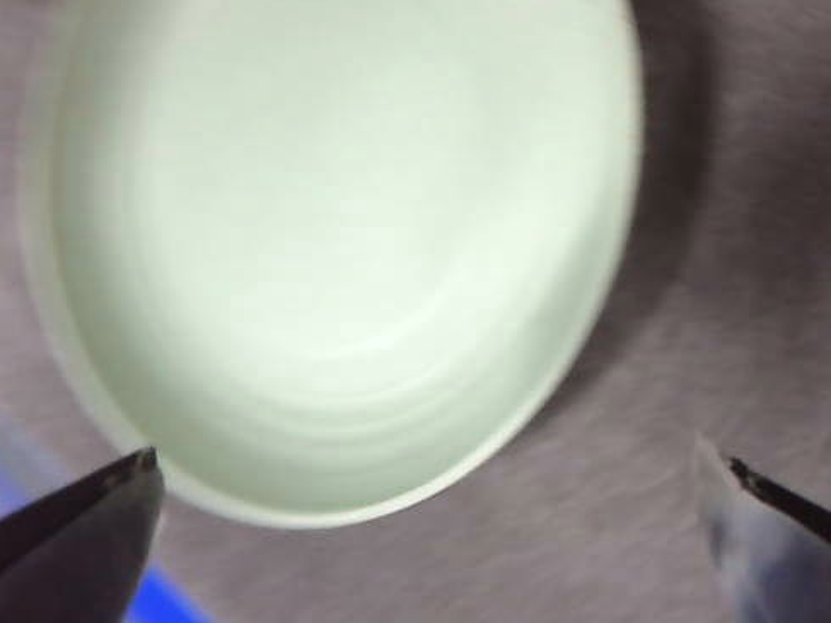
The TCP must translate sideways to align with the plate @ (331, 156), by 0.03 m left.
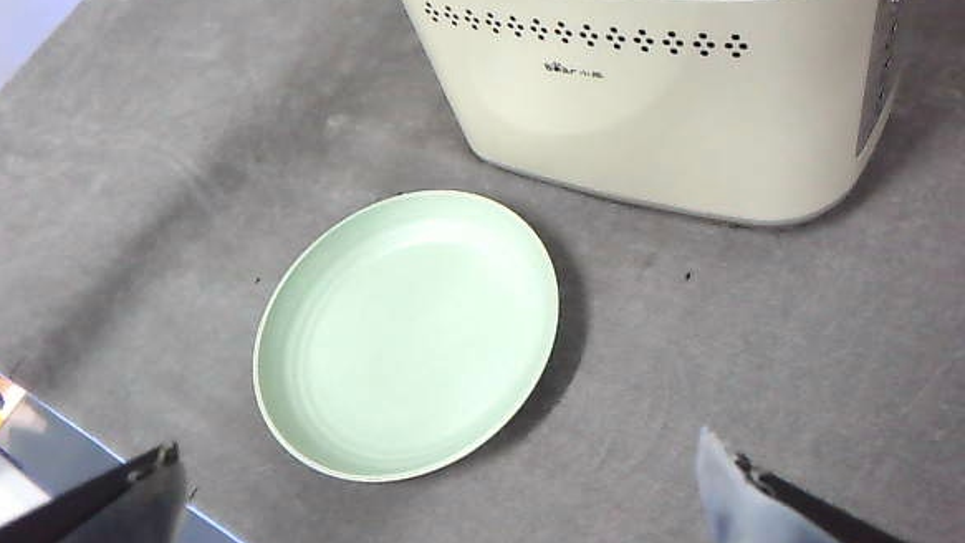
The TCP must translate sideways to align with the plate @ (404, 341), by 0.03 m left.
